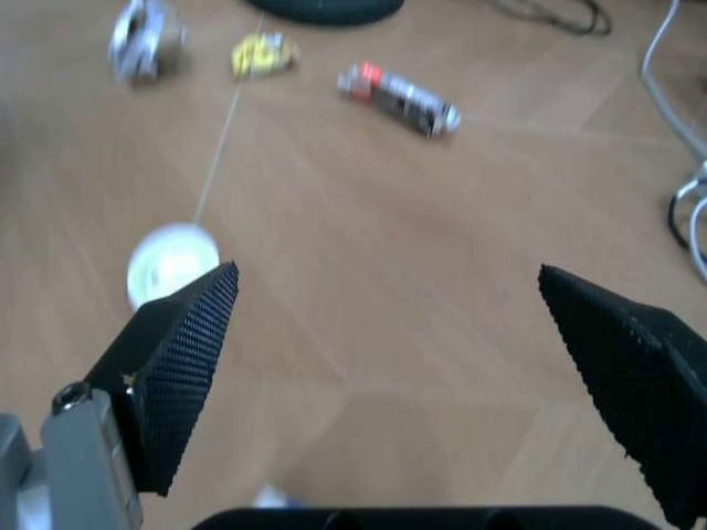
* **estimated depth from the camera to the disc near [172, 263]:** 412 mm
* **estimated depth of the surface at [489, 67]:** 714 mm
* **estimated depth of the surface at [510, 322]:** 430 mm
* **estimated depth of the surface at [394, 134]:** 584 mm
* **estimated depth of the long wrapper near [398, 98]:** 602 mm
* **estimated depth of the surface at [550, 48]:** 779 mm
